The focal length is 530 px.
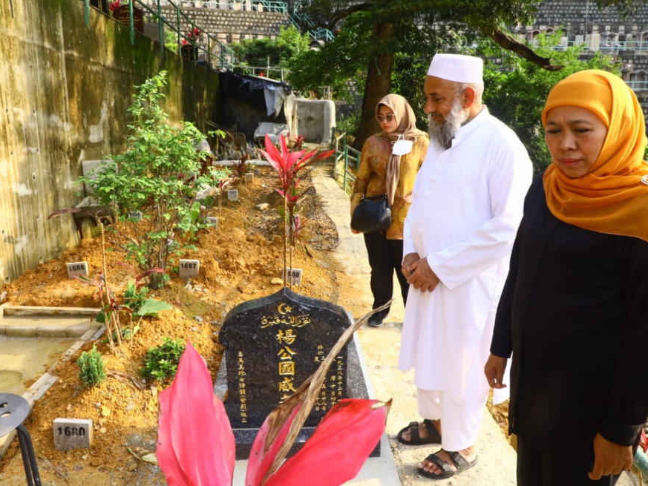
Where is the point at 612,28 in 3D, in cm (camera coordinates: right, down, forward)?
(1734, -1291, 3228)

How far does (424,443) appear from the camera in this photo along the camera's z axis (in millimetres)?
2582

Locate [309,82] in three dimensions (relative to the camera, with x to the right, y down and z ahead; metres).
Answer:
(-0.36, -4.07, 13.30)

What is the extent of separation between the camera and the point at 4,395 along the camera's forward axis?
1918 millimetres

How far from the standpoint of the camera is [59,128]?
17.2ft

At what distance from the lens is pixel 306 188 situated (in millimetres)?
8879

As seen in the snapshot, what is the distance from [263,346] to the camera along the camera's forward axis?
2.47 metres

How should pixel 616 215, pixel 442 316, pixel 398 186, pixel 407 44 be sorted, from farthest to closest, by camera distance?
1. pixel 407 44
2. pixel 398 186
3. pixel 442 316
4. pixel 616 215

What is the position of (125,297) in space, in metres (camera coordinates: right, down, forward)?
(-1.31, 0.36, 3.44)

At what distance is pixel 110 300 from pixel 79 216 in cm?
294

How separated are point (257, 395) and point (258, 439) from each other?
2.07 metres

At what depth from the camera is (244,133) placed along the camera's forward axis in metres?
14.9

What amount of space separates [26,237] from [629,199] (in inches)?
192

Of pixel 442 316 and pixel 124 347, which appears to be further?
pixel 124 347

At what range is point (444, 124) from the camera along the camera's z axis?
2.33 m

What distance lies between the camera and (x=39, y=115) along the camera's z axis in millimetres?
4867

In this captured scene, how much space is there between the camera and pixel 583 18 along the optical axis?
3268 cm

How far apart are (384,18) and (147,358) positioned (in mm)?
9846

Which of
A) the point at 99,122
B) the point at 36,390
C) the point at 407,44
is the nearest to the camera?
the point at 36,390

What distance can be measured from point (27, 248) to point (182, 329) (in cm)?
223

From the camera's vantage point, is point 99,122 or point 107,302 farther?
point 99,122

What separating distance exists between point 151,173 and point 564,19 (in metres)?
35.5

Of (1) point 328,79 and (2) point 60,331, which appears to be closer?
(2) point 60,331
